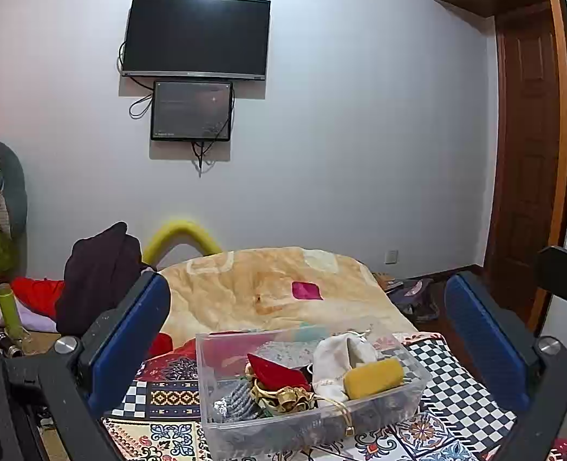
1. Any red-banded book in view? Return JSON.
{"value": false}
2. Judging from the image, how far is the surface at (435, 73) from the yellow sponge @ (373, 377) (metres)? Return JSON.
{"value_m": 2.12}
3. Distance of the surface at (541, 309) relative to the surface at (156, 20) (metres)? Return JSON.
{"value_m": 2.32}
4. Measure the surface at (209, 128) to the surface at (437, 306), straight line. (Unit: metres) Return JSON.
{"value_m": 1.58}
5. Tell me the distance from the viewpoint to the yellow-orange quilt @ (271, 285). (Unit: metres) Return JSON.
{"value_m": 0.96}
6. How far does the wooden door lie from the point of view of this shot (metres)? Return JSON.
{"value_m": 1.80}
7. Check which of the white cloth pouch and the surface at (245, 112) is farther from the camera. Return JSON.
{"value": "surface at (245, 112)"}
